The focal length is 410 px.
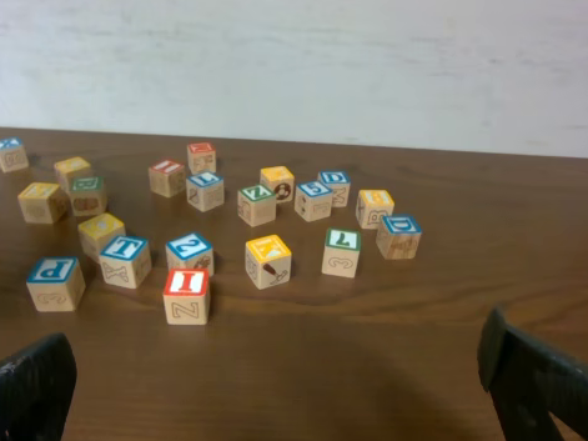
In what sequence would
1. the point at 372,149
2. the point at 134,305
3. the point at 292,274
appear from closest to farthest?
1. the point at 134,305
2. the point at 292,274
3. the point at 372,149

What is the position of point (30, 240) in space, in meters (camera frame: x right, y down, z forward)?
(-0.251, 0.019, 0.370)

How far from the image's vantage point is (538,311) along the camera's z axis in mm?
344

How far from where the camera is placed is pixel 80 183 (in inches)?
15.92

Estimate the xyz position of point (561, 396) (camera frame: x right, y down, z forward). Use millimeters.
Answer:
(47, 31, 74)

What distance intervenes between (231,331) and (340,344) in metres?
0.081

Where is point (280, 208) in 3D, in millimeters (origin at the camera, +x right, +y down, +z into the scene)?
(-16, -14, 449)

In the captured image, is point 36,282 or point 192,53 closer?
point 36,282

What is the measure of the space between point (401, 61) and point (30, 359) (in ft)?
1.873

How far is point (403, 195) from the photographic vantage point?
0.495m

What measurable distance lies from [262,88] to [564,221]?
40.9 centimetres

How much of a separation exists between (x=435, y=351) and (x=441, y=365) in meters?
0.012

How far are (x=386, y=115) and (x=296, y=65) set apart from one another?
0.490ft

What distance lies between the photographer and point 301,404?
0.257m

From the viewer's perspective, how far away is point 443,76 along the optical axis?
0.567 metres

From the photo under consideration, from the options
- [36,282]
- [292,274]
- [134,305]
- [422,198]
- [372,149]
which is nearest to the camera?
[36,282]

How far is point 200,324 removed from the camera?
302 mm

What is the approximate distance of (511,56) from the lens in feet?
1.816

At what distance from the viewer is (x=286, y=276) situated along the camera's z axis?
13.64 inches

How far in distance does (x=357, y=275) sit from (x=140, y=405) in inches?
8.05

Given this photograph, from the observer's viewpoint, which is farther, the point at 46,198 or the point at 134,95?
the point at 134,95

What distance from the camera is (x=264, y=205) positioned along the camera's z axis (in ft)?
1.343

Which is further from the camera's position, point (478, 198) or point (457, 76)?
point (457, 76)
